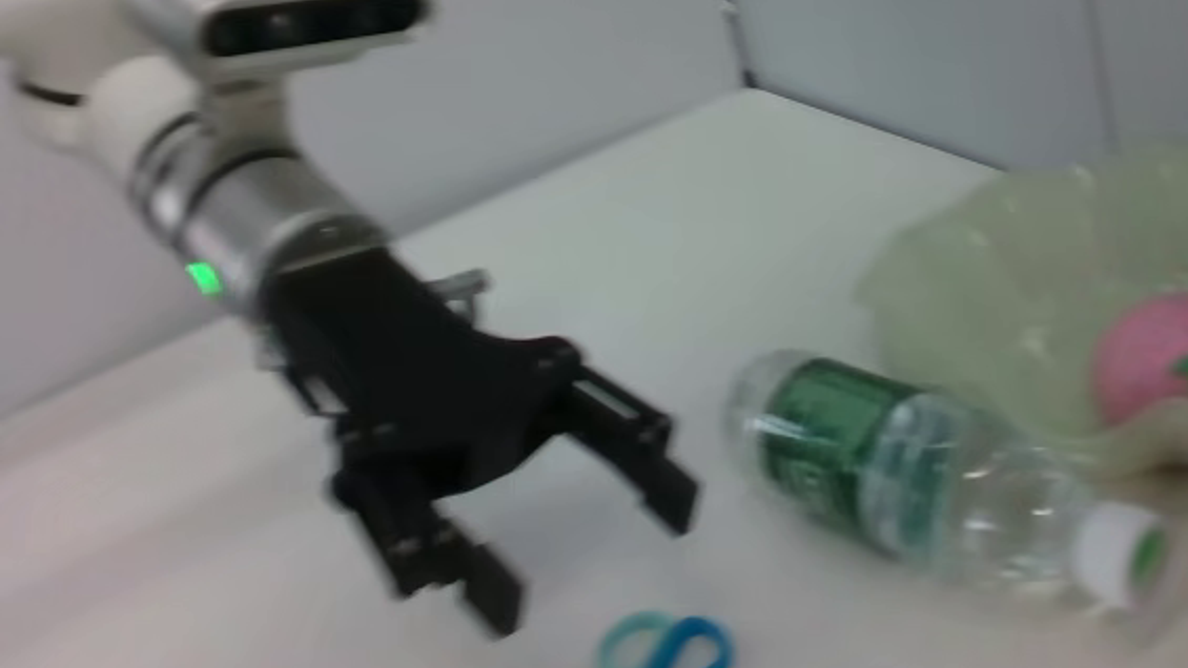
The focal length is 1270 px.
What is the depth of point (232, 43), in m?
0.39
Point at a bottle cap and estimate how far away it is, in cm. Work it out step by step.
Position in the image: (1119, 553)
Opposite edges: (1099, 602), (1138, 506)
Size in pixels = √((1138 - 1099)² + (602 - 506)²) = 104 px
Real size ≈ 3.3 cm
Distance = focal length · real size / size in pixels = 1270 · 3.3 / 104 = 40.3 cm
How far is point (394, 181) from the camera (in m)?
0.93
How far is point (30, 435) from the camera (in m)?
0.79
